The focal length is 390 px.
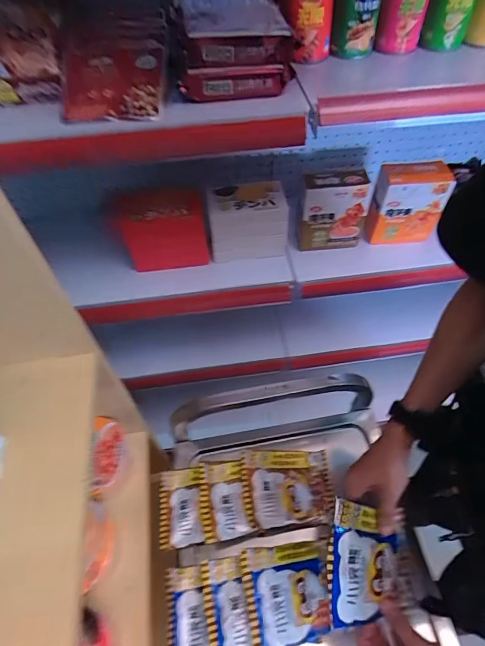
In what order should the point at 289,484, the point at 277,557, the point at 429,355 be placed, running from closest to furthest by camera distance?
the point at 429,355 < the point at 277,557 < the point at 289,484

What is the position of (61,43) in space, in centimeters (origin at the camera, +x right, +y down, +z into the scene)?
(-23.5, -36.4, 51.0)

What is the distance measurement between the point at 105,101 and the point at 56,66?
0.298 feet

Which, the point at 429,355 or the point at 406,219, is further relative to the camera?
the point at 406,219

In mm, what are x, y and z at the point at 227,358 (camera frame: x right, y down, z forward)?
(-37, 90, 970)

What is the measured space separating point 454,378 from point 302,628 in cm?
41.3

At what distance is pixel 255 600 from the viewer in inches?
21.64

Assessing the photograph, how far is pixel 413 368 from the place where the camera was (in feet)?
3.272

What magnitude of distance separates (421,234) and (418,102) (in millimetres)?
337

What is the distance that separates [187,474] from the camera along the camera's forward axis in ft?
2.313

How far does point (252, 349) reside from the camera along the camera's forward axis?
96.9cm

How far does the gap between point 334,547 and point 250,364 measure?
567 mm

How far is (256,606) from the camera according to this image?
545 mm

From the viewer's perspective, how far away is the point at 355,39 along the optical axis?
54.7cm

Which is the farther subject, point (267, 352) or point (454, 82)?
point (267, 352)

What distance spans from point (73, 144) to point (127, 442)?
0.541 m

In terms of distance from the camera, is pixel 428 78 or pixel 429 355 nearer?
pixel 429 355

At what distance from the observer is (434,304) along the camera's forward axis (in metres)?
0.926

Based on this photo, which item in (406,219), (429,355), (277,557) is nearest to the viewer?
(429,355)

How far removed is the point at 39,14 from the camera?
0.510m

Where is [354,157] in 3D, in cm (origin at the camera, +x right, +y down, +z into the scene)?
(25.0, -36.5, 85.4)

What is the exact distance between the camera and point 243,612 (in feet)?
1.842

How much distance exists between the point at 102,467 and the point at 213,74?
0.619 metres
